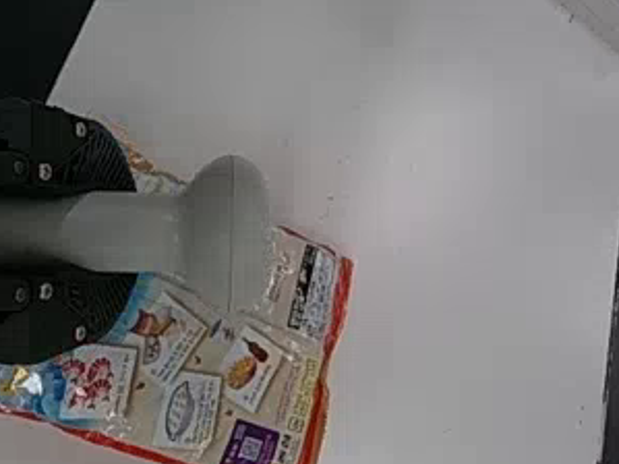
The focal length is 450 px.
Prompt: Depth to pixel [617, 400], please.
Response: 1.819 meters.

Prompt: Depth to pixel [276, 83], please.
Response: 0.347 meters.

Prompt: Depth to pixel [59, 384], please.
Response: 0.211 meters.

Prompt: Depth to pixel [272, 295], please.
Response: 0.280 meters.

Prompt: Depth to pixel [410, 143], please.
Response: 0.409 meters.

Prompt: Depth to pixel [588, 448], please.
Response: 0.487 meters.

